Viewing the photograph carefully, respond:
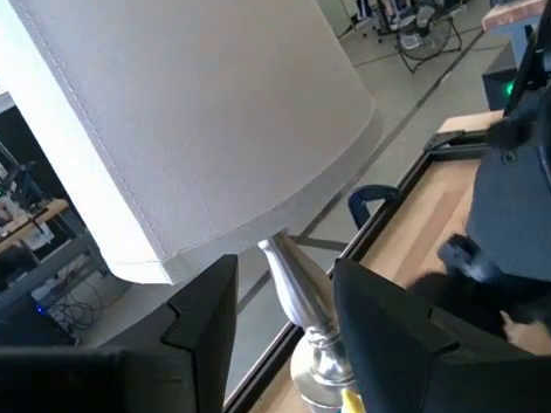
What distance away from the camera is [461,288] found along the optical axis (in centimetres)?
23.6

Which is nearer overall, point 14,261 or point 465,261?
point 465,261

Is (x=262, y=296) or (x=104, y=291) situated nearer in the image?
(x=262, y=296)

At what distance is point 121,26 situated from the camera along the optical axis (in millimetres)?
193

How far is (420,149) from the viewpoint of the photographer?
2752mm

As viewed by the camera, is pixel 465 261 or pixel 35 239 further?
pixel 35 239

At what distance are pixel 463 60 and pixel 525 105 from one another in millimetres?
4239

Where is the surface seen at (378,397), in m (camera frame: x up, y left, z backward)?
(-0.040, -0.021, -0.080)

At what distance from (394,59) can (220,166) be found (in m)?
5.186

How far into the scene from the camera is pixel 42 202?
286.5cm

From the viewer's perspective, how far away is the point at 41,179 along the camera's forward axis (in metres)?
2.971

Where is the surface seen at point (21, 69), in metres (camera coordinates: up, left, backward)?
(0.078, 0.145, -0.208)

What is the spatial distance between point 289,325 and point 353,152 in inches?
14.42

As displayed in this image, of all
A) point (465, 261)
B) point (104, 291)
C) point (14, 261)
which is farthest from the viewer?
point (104, 291)

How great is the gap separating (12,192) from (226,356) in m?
3.381

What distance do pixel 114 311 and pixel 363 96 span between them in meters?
2.930

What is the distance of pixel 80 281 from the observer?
10.249 ft

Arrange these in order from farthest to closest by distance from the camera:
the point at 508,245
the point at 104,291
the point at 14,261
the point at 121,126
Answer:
the point at 104,291 > the point at 14,261 > the point at 121,126 > the point at 508,245

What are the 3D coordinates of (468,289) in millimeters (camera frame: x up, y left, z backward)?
(-51, -118, -237)

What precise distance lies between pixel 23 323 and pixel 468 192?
272.2 centimetres

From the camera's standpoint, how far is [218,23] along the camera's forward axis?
0.661ft

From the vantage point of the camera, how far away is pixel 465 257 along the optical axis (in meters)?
0.253

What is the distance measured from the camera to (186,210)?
215mm
